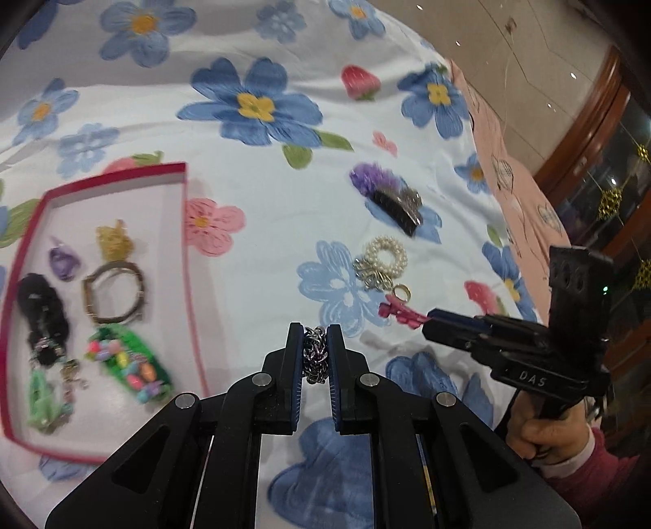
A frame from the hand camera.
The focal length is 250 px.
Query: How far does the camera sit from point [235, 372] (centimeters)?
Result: 16.9 cm or so.
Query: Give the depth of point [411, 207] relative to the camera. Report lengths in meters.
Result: Its depth is about 0.347 m.
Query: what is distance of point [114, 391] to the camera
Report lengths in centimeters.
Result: Around 12.4 cm.
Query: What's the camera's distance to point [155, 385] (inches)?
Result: Roughly 4.8 in.
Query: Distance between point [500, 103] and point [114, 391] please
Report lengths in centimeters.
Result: Best guess: 183.0 cm.
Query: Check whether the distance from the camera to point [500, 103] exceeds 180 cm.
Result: Nope
